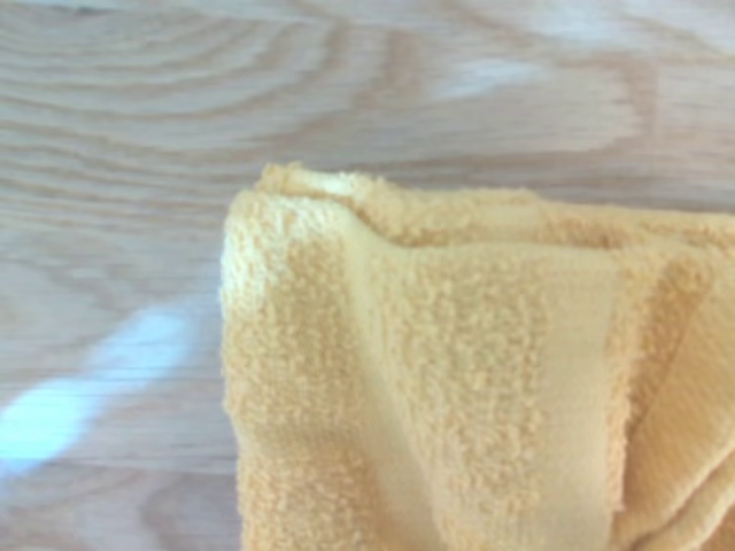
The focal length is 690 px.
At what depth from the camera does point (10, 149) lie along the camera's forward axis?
159 mm

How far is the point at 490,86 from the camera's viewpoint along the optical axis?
0.159m

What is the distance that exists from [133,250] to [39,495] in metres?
0.060

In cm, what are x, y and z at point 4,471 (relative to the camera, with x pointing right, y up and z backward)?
(-8.5, -4.4, -15.8)

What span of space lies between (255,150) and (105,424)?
71mm

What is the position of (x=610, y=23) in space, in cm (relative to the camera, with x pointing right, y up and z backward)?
(5.4, 5.9, -16.0)

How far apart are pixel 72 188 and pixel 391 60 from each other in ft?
0.258

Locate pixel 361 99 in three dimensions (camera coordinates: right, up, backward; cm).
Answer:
(-0.4, 4.2, -15.9)

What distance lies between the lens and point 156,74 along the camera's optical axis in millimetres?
159

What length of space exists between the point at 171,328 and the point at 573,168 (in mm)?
99

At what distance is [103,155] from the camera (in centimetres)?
15.9

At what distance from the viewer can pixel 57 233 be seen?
0.522 feet

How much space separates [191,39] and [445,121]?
6.1cm

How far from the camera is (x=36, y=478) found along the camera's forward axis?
0.158 m

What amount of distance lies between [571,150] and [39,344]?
5.10 inches

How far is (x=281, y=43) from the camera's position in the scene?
0.159 m

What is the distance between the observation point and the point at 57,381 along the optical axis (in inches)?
6.25

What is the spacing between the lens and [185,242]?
159mm
